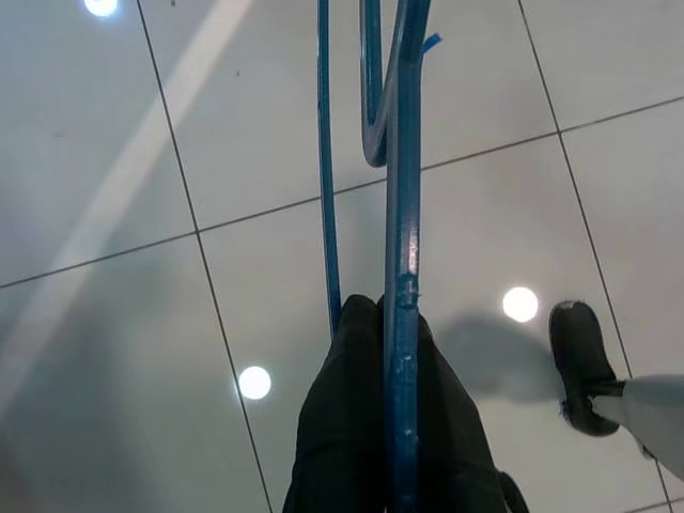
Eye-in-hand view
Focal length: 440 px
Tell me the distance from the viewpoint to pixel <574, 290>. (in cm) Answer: 65.7cm
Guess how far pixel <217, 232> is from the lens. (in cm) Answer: 69.6cm
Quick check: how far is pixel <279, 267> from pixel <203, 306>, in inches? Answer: 5.4in
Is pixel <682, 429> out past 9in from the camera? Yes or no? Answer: yes
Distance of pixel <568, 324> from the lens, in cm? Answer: 63.4cm
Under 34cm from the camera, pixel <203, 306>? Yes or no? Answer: no
